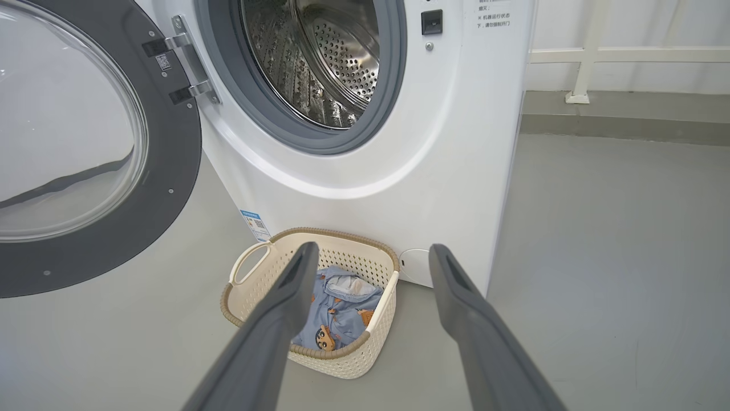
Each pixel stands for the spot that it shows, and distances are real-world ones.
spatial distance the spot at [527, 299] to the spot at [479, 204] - 25 cm
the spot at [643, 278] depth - 47 cm
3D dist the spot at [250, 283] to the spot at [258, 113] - 30 cm
